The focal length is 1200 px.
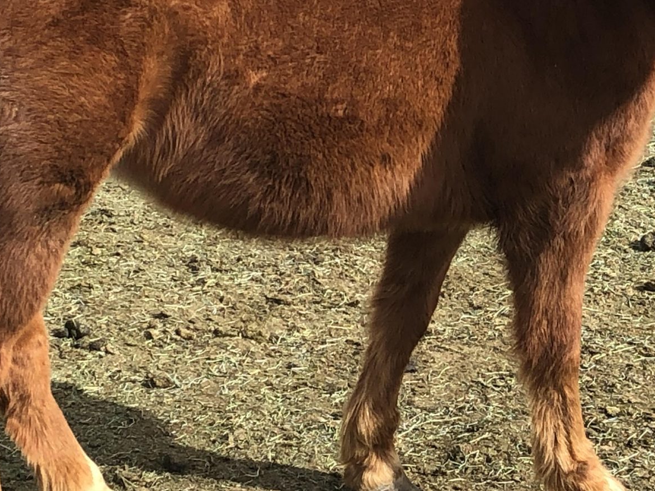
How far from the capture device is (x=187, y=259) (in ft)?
17.2

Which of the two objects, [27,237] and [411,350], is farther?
[411,350]

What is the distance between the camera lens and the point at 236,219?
3121 mm

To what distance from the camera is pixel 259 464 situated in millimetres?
3788

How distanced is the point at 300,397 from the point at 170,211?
1.22 m

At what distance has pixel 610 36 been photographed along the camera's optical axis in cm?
315

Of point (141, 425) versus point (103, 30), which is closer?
point (103, 30)

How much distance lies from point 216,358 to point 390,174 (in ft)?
5.12

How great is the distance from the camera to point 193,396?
419cm

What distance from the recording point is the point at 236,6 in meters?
2.90

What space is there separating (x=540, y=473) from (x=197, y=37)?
1559mm

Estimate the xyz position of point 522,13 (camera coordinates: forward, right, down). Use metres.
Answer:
(3.16, 0.52, -0.62)

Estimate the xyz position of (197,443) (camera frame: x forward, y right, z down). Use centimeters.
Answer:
(391, -42, 64)

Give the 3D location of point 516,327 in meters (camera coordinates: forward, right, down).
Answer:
(3.37, 0.54, 0.23)

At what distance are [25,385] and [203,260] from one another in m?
2.07

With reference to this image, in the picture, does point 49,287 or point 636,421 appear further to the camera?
point 636,421

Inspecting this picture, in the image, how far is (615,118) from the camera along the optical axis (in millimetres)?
3178

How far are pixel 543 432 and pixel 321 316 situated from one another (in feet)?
4.97

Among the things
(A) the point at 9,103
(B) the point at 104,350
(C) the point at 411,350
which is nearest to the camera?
(A) the point at 9,103

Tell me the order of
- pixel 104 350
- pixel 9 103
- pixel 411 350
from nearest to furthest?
pixel 9 103
pixel 411 350
pixel 104 350

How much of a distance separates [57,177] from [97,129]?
14cm

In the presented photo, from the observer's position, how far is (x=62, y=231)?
2.84m

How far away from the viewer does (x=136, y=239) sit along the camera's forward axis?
5513mm
